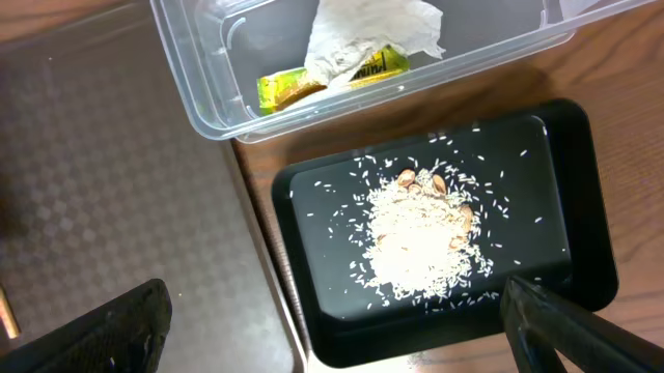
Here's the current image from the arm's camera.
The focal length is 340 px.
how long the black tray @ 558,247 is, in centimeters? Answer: Looks like 28.1 centimeters.
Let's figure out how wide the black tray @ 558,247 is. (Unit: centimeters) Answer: Roughly 19.4 centimeters.
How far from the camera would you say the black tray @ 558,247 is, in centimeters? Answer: Roughly 32.6 centimeters.
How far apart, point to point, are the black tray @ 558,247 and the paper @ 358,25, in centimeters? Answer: Around 28.2 centimeters, point to point.
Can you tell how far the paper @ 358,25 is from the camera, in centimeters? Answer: 28.4 centimeters, roughly.
